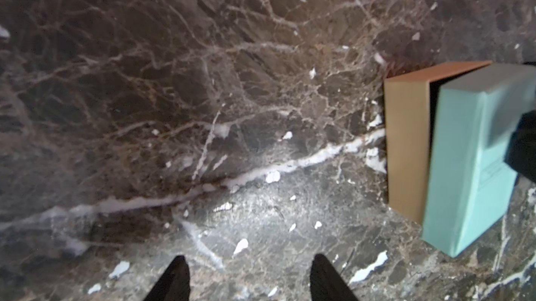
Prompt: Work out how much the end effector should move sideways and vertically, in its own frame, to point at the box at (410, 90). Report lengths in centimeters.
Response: The gripper should go 8 cm right and 4 cm up.

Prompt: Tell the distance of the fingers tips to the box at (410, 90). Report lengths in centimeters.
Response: Looks like 11 cm.

